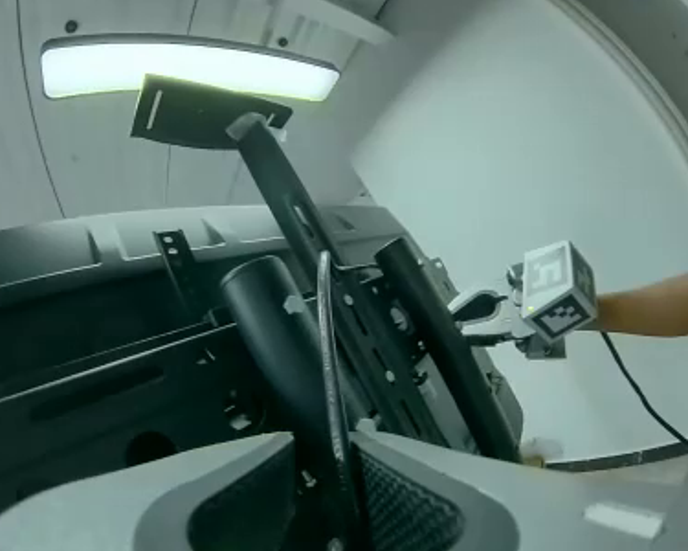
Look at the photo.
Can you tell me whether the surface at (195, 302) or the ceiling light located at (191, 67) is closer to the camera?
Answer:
the surface at (195, 302)
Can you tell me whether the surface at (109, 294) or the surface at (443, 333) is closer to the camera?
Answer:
the surface at (109, 294)
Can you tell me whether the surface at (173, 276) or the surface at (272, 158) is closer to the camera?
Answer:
the surface at (173, 276)
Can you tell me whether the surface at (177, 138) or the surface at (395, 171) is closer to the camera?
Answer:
the surface at (177, 138)
